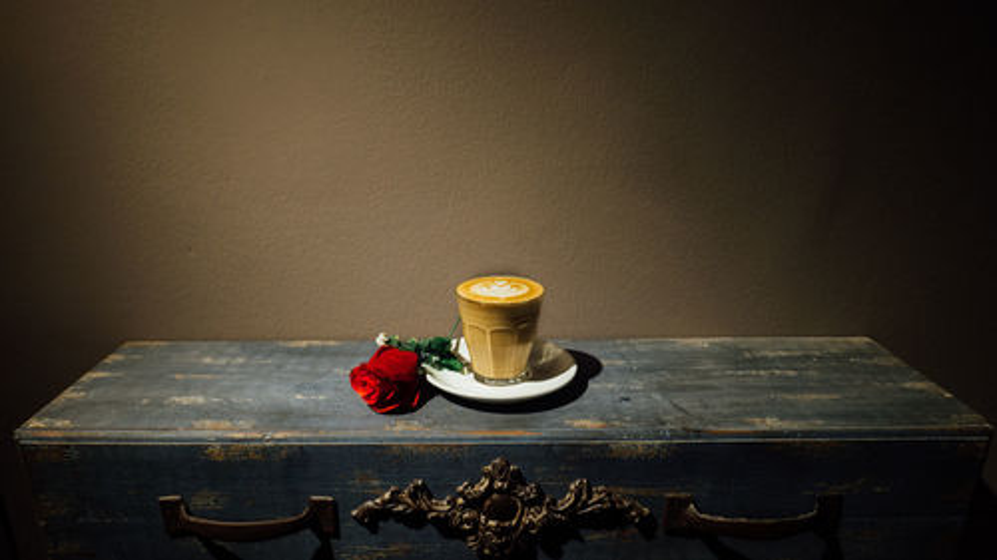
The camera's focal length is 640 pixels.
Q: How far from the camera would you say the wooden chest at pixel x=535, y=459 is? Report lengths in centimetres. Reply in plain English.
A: The range from the camera to the wooden chest at pixel x=535, y=459 is 54 centimetres.
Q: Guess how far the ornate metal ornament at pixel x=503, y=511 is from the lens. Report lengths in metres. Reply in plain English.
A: The camera is separated from the ornate metal ornament at pixel x=503, y=511 by 0.54 metres.
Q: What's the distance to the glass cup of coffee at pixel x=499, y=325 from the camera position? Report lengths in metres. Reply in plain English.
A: The glass cup of coffee at pixel x=499, y=325 lies at roughly 0.56 metres from the camera.
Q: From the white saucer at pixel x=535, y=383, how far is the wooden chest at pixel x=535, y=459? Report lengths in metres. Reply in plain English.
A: In the real scene, the white saucer at pixel x=535, y=383 and the wooden chest at pixel x=535, y=459 are separated by 0.08 metres, point to point.
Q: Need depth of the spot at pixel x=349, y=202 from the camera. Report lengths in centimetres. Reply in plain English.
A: The z-distance from the camera to the spot at pixel x=349, y=202 is 67 centimetres.
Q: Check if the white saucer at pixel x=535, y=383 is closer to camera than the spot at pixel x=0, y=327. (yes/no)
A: Yes
